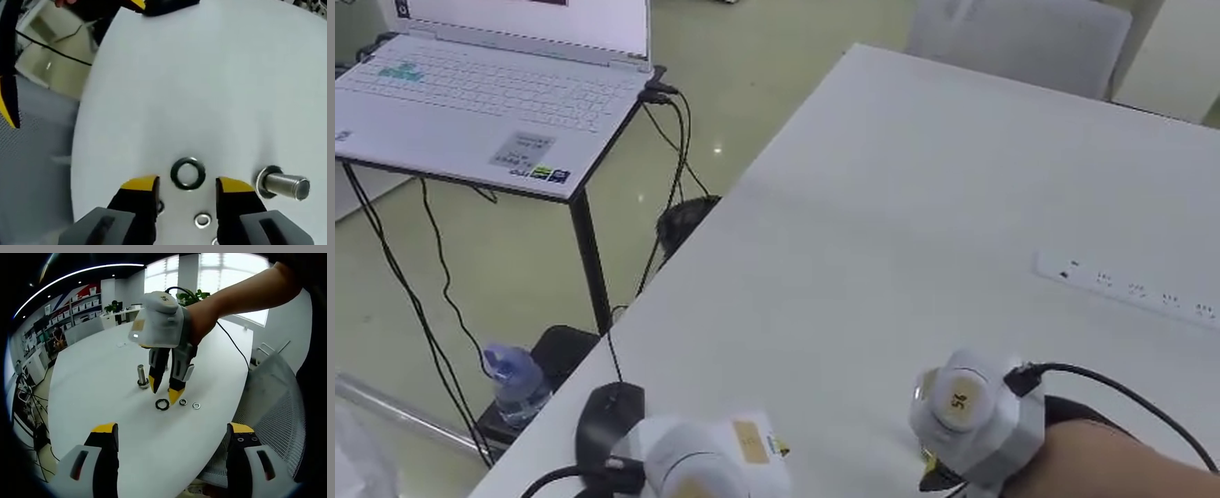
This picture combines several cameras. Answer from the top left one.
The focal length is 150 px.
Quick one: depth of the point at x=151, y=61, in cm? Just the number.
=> 19
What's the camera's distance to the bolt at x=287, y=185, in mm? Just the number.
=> 74
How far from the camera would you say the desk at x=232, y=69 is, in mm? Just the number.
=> 163
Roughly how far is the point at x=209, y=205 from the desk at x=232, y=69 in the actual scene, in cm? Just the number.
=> 16
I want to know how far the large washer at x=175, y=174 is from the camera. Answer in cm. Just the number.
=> 15
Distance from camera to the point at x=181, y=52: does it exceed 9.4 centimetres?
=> yes
